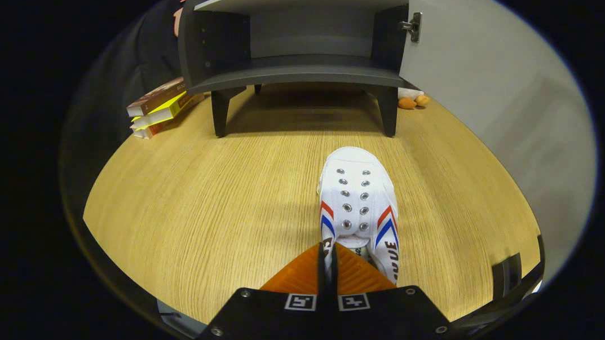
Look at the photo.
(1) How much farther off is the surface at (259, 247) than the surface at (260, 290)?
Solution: 10 cm
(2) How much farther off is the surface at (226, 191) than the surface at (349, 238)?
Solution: 9 cm
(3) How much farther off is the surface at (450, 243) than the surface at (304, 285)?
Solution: 6 cm
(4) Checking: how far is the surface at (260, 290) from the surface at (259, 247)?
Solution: 11 cm
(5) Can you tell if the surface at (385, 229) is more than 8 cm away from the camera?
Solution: yes
